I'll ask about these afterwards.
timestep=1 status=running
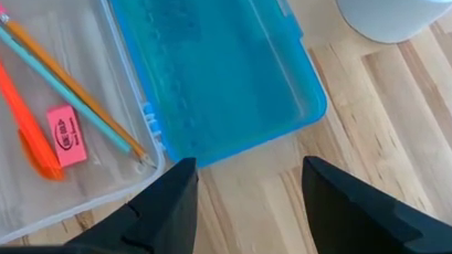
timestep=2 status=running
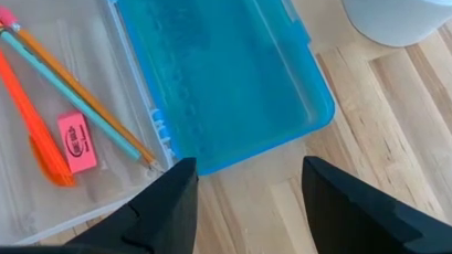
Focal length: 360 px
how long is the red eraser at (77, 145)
4.7 cm
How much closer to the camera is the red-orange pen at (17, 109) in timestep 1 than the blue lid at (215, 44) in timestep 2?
4.8 cm
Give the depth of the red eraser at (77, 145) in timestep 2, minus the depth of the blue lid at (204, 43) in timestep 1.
-4.3 cm
